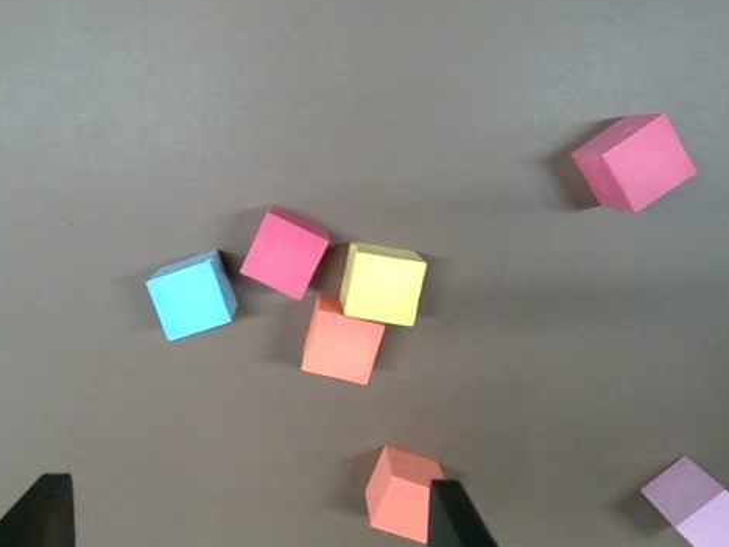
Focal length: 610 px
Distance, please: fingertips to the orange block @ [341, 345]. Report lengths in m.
0.387 m.
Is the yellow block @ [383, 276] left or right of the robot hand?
Right.
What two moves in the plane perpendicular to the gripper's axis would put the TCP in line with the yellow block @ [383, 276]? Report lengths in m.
0.092 m to the right; 0.035 m up.
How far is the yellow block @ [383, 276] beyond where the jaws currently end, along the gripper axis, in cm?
37.2 cm.
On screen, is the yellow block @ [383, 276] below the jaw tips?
No.
